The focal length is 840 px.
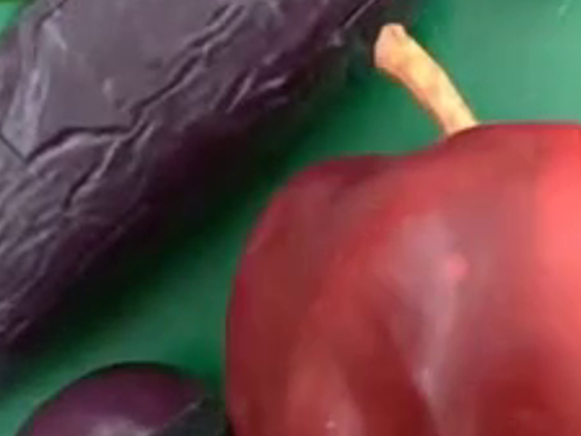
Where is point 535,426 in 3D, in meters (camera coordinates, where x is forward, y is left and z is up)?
(0.065, -0.020, -0.017)

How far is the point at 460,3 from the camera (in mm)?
140

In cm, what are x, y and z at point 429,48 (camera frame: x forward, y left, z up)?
(14.0, -2.3, 2.8)

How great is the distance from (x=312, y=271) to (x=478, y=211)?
1.8 centimetres

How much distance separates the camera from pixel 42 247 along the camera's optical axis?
0.119m

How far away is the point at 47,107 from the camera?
11.7cm

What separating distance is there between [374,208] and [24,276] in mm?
60

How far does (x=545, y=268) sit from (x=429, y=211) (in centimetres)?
1.1

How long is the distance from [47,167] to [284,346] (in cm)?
5.1

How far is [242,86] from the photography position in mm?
117

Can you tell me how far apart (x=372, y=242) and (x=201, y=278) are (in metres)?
0.073

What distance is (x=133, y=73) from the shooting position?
11.6 centimetres

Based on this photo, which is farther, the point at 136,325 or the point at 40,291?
the point at 136,325

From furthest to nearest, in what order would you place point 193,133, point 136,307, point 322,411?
point 136,307, point 193,133, point 322,411

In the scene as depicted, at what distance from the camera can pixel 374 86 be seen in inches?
5.46

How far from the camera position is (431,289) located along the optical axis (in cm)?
7.0

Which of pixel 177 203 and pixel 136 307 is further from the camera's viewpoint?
pixel 136 307

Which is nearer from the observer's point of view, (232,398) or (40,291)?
(232,398)

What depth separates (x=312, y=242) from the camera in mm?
84

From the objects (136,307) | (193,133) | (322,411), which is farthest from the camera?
(136,307)

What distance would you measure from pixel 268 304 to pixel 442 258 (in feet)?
0.071

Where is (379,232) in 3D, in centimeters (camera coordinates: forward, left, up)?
(7.4, -0.8, -0.1)

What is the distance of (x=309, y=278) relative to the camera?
8.1 centimetres
